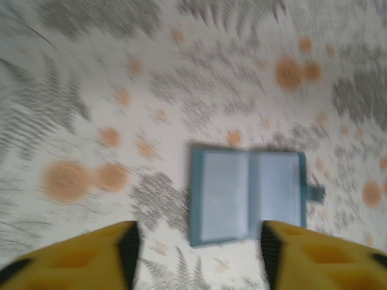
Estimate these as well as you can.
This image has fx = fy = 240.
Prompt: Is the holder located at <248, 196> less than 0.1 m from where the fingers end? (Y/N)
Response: N.

